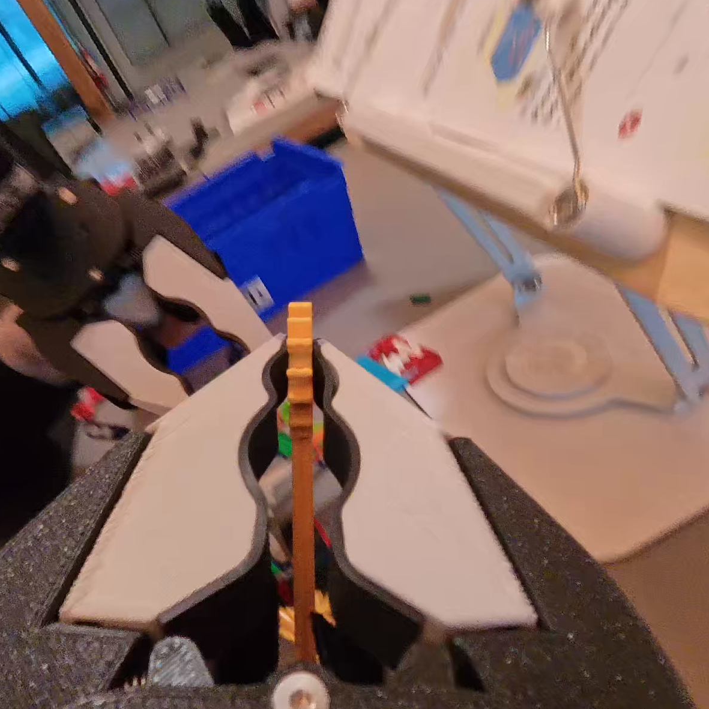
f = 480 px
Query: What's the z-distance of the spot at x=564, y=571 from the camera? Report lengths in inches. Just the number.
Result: 2.8
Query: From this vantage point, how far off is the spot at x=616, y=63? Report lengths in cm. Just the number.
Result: 16.5
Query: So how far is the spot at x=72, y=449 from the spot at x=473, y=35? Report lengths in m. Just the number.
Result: 0.469
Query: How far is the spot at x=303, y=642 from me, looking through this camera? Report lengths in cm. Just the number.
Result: 11.9
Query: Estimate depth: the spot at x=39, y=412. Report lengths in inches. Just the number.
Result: 15.0
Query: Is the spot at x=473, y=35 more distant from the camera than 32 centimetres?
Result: Nope.
